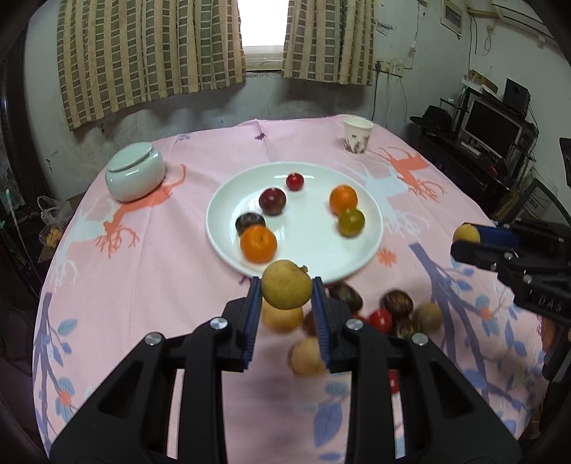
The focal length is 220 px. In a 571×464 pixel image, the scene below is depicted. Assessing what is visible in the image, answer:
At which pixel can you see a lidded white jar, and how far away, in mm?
[136, 171], 335 mm

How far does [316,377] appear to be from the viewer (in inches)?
7.22

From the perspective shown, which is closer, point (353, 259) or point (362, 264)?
point (362, 264)

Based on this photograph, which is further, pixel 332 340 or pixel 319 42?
pixel 319 42

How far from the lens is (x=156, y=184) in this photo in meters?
0.385

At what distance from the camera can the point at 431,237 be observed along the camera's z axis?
316 millimetres

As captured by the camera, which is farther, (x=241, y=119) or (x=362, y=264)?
(x=241, y=119)

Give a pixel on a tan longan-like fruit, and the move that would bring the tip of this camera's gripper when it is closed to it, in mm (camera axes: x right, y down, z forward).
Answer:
[286,288], offset (1, -4, -25)

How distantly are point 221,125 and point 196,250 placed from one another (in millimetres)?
897

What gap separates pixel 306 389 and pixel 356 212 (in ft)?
0.760

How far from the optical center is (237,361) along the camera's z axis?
0.065m

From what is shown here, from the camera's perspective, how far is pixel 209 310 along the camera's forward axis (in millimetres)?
232

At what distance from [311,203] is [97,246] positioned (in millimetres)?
383

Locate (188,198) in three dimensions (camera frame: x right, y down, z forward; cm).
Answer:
(-17.3, -4.9, 36.3)

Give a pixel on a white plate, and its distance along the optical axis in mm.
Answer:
[360,250], 284 mm

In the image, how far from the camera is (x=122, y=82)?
617mm

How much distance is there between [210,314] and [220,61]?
906 millimetres

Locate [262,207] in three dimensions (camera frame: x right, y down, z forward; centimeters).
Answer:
(-3.4, -2.8, 32.5)

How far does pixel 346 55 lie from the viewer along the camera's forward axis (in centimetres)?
70.8

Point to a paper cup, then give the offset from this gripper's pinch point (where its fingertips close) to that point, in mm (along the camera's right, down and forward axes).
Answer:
(358, 136), offset (166, -241, 320)

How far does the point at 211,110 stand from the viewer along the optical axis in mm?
907

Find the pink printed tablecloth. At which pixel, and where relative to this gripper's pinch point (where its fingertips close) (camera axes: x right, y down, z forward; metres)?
(143,286), offset (-0.189, 0.045, 0.110)
